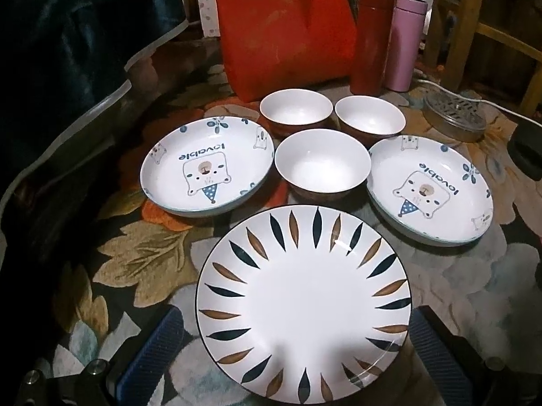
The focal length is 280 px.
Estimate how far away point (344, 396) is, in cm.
19.0
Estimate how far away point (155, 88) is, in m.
0.497
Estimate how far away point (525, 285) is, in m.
0.273
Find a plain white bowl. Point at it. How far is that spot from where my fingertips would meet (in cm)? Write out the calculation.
Where the fingertips would meet: at (298, 301), depth ≈ 13.1 cm
Plain white bowl: at (323, 164), depth ≈ 35.6 cm
Forward = object depth - fingertip depth = 35.6 - 13.1 = 22.5 cm
Right of the fingertips ≈ 3.2 cm
Down from the fingertips ≈ -12.0 cm
Distance = √(forward² + right² + down²) = √(22.5² + 3.2² + (-12.0)²) = 25.7 cm
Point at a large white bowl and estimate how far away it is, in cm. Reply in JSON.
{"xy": [423, 184], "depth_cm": 35.5}
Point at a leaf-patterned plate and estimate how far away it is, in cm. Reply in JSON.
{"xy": [303, 302], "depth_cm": 27.0}
